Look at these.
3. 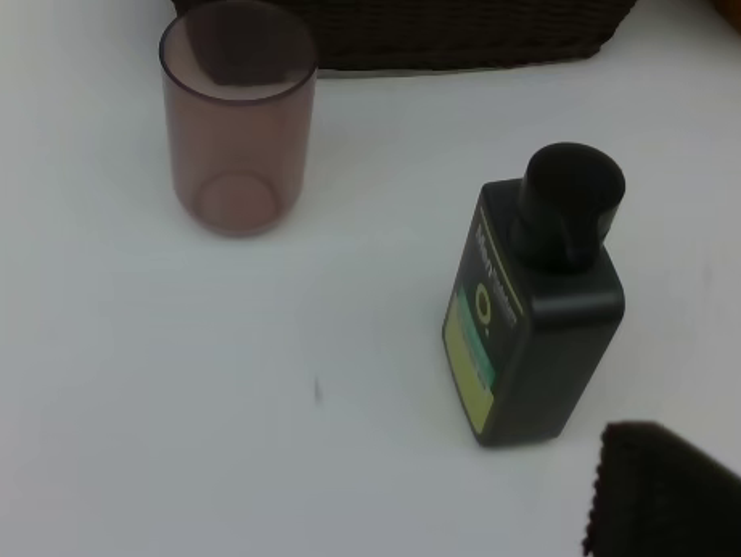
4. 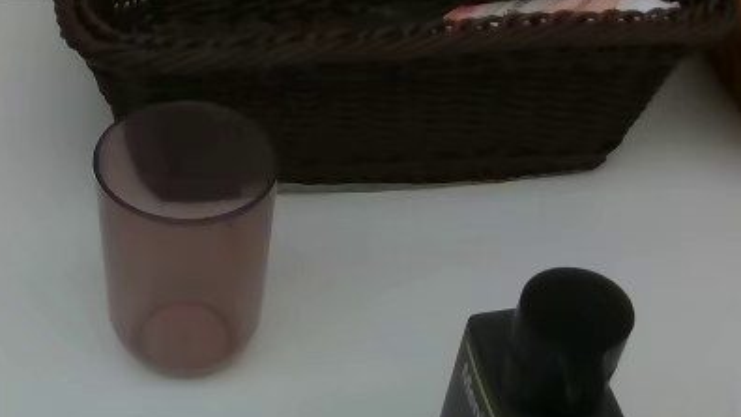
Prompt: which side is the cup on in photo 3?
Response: left

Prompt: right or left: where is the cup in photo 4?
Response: left

